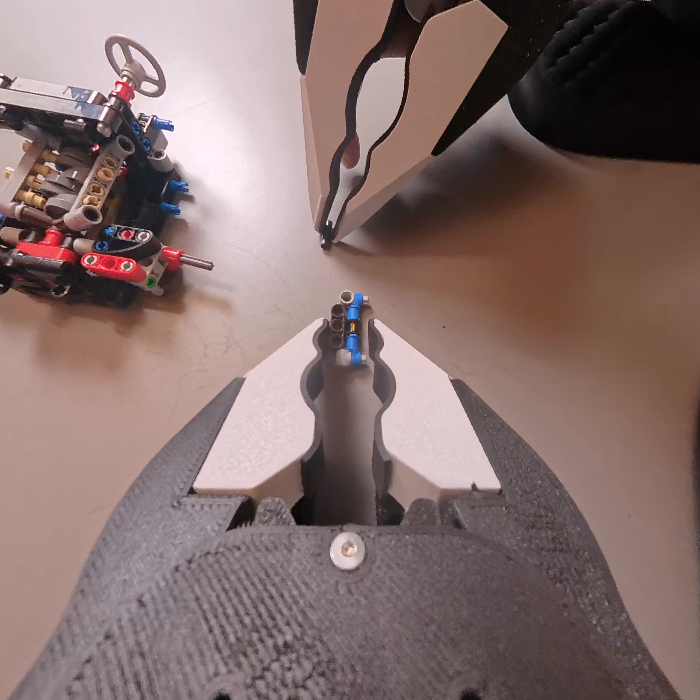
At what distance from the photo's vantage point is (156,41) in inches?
7.87

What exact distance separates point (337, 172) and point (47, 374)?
0.558 ft

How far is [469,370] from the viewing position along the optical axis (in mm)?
154

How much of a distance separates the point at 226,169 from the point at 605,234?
0.234 m

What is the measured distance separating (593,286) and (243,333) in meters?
0.200

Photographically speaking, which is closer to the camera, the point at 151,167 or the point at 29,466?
the point at 29,466

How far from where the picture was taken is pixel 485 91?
0.355 ft

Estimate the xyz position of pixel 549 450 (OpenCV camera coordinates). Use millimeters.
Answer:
(99, 50, 146)

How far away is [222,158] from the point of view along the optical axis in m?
0.179

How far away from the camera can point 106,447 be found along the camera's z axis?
0.134m

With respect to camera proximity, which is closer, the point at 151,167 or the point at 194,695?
the point at 194,695

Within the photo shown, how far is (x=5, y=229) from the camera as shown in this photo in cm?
13.1

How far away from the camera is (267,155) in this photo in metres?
0.182

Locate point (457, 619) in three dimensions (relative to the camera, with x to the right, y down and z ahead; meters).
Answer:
(0.016, 0.039, 0.043)

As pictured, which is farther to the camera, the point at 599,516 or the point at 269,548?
the point at 599,516

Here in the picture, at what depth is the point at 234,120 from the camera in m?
0.187

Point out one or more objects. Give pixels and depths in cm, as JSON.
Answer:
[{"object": "black-and-blue subassembly", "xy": [348, 328], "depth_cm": 15.1}]

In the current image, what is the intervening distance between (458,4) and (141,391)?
0.655ft
